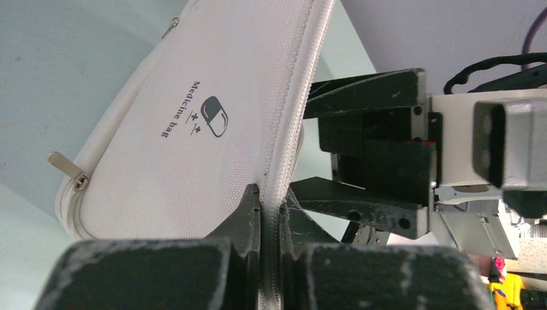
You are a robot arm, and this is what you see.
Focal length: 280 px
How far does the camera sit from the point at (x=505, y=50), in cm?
64.1 centimetres

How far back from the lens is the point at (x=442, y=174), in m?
0.182 metres

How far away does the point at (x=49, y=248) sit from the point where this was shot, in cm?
27.6 centimetres

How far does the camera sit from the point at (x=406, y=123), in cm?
18.7 centimetres

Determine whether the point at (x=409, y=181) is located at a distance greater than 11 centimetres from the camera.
yes

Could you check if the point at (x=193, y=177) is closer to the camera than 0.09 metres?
no

